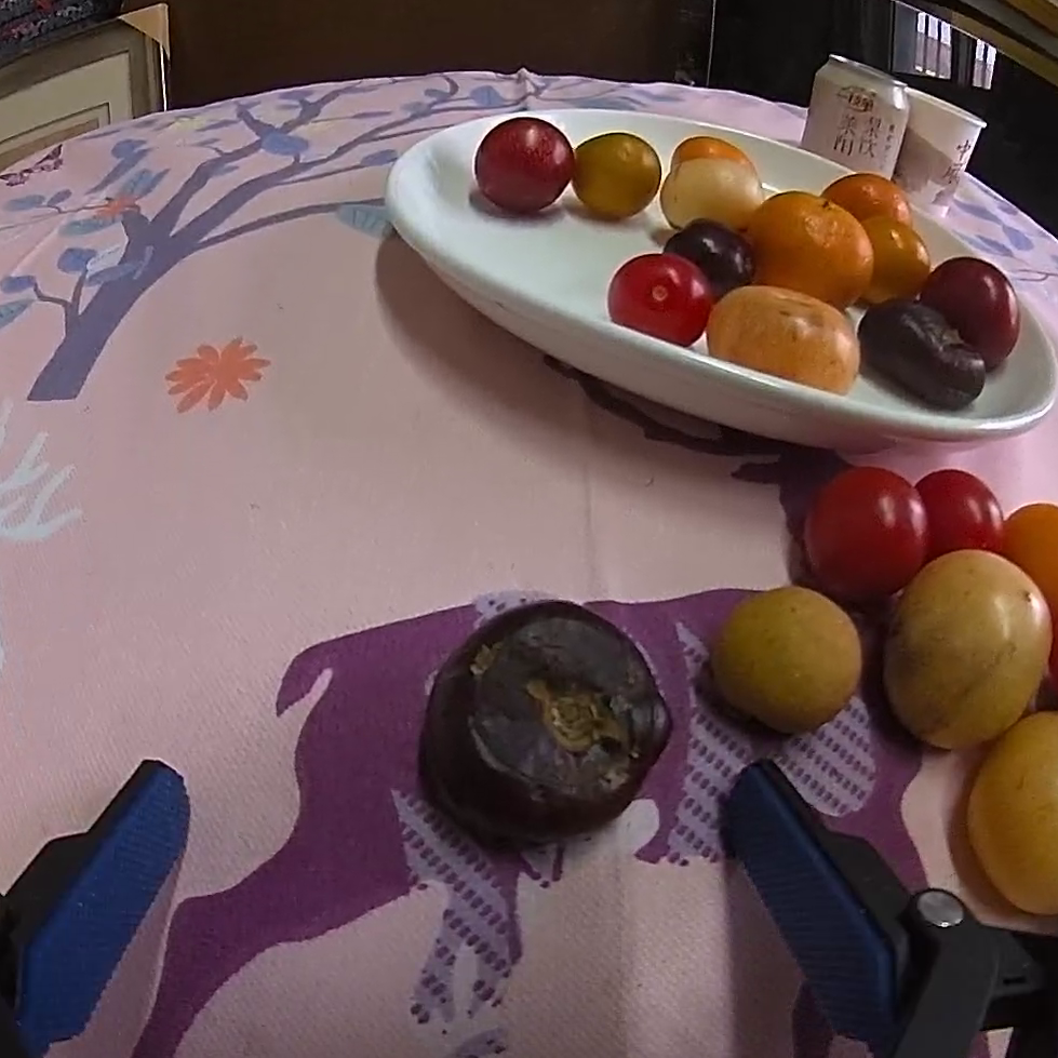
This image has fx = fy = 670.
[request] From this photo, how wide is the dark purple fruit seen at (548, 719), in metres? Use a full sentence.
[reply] The physical width of the dark purple fruit seen at (548, 719) comes out to 0.037 m.
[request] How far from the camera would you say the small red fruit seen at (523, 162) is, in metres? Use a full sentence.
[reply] The distance from the camera to the small red fruit seen at (523, 162) comes out to 0.214 m.
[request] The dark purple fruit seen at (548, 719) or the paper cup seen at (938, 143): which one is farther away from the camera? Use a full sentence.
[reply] Comparing how far the dark purple fruit seen at (548, 719) and the paper cup seen at (938, 143) are from the camera, the farther is the paper cup.
